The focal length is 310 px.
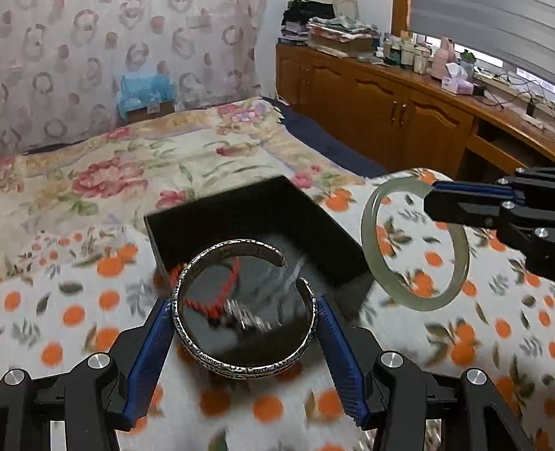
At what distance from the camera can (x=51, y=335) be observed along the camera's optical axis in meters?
0.18

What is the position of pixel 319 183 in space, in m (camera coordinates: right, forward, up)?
(0.127, 0.899, 0.125)

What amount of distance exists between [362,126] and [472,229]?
1401 mm

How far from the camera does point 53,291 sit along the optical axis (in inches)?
8.46

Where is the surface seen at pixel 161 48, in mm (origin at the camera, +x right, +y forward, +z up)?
(-711, 1601, 1134)

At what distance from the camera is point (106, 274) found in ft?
0.78

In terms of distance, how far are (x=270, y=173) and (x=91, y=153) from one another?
72.7cm

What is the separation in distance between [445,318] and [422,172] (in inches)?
9.98

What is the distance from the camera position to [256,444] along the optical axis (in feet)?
0.50

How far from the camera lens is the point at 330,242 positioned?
236 mm

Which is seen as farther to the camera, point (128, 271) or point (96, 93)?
point (96, 93)

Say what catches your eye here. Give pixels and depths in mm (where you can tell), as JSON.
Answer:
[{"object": "jade bangle", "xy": [415, 299]}, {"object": "engraved silver cuff bangle", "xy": [242, 366]}, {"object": "red bead bracelet", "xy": [216, 306]}, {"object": "orange-print cloth", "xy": [39, 334], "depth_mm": 182}, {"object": "black open box", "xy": [286, 210], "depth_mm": 275}]

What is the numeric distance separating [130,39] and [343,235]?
6.347 feet

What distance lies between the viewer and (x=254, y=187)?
0.26 metres

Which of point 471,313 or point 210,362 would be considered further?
point 471,313

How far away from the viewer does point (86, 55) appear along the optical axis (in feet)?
4.44

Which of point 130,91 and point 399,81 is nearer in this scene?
point 399,81

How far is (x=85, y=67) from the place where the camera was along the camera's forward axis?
54.96 inches
